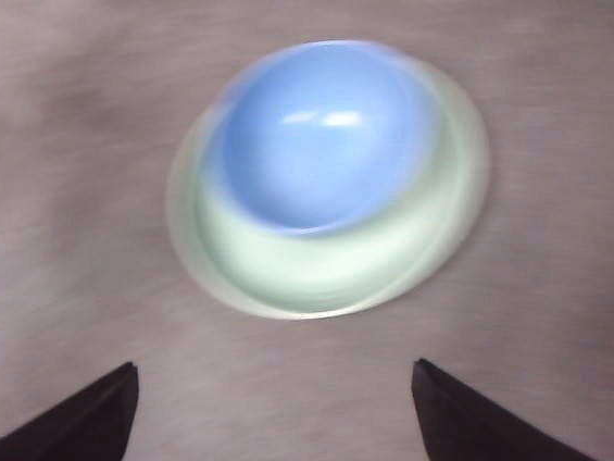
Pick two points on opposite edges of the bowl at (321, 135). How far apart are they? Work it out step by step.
True span ≈ 13.0 cm
Edge pixels: (277, 52), (361, 220)
Span in pixels = √((361 - 277)² + (220 - 52)²) = 188 px
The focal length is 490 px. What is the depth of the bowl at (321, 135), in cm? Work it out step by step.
Depth = focal length × true span / span in pixels = 490 × 13.0 / 188 = 33.9 cm
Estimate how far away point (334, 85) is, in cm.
34.8
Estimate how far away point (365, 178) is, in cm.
34.5
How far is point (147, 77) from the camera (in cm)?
42.5
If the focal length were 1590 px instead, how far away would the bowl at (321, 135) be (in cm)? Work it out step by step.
Depth = focal length × true span / span in pixels = 1590 × 13.0 / 188 = 109.9 cm
